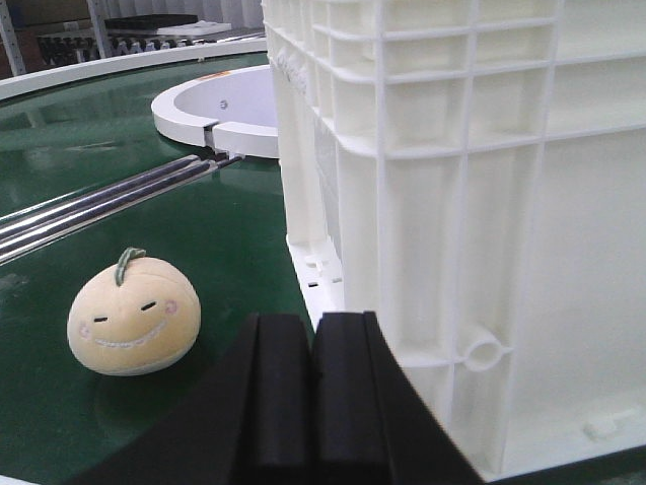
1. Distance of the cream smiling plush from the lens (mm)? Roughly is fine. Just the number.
296
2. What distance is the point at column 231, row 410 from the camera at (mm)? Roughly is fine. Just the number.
76
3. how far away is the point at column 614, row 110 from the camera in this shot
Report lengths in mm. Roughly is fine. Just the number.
183
